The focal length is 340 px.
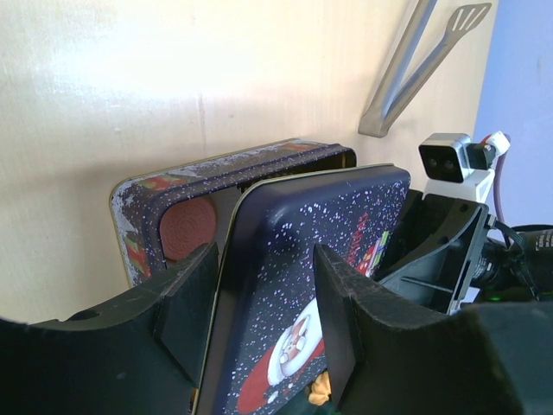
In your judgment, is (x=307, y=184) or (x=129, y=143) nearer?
(x=307, y=184)

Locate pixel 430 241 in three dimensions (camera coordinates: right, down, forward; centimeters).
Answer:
(12.6, 2.4, 28.0)

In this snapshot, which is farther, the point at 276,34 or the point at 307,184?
the point at 276,34

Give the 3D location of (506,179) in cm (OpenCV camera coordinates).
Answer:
(43.9, -6.4, 64.5)

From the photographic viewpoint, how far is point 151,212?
16.4 centimetres

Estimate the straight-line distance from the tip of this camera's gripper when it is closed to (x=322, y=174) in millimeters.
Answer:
54

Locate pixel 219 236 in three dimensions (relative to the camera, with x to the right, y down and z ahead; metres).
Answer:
(-0.041, 0.017, 0.237)

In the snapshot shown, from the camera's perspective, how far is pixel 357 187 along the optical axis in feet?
0.599

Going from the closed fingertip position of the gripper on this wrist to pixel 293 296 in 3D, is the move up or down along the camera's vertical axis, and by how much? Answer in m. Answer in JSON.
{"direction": "down", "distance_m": 0.026}

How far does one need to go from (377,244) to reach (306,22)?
0.590 ft

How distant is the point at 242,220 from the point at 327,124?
0.669 feet

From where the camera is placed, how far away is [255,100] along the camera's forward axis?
247mm

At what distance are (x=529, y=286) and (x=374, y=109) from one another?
229mm

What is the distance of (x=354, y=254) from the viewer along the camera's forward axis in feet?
0.705

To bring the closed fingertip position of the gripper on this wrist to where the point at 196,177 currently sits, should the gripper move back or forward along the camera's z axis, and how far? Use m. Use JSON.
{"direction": "forward", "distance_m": 0.040}

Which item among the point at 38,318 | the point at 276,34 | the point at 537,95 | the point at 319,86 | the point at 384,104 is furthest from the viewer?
the point at 537,95

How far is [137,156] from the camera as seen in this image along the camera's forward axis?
0.643 ft

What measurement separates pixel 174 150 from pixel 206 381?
13.4 centimetres

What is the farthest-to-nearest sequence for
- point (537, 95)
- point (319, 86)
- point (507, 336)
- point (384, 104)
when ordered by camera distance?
point (537, 95), point (384, 104), point (319, 86), point (507, 336)

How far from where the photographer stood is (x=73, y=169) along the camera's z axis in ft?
0.567

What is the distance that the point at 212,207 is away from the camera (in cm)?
22.7

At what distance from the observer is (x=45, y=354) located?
1.78 inches

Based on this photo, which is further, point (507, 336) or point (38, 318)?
point (38, 318)

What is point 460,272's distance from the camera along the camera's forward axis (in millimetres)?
281

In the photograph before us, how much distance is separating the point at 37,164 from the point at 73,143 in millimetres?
19

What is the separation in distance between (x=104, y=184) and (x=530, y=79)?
0.696 m

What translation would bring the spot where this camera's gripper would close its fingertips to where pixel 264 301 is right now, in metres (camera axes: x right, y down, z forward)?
(-0.001, 0.024, 0.003)
